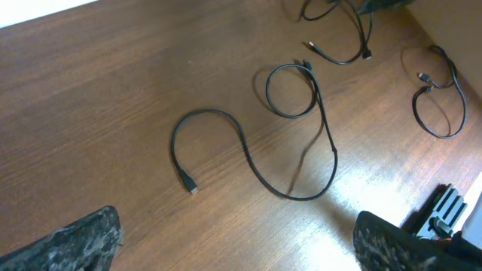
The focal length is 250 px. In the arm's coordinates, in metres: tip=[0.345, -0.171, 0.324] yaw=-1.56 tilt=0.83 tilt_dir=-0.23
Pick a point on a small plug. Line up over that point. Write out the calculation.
Small plug: pixel (190, 184)
Going straight down, the gripper lands at: (187, 222)
Gap right in the image: about -0.001 m
Gap up in the image: about 0.060 m
Image right, in the arm's axes = (cos(yaw), sin(yaw)) = (cos(-1.56), sin(-1.56)) = (0.011, -1.000)
Image up, in the arm's axes = (-sin(yaw), cos(yaw)) = (1.000, 0.011)
Move = gap right * image right + gap up * image up = -0.001 * (0.011, -1.000) + 0.060 * (1.000, 0.011) = (0.060, 0.002) m
Goal = tip + move = (0.345, -0.171) + (0.060, 0.002) = (0.405, -0.169) m
Length of the move = sqrt(0.060^2 + 0.002^2) = 0.060 m
Lined up before the move (within 0.02 m)? 0.060 >= 0.02, so no
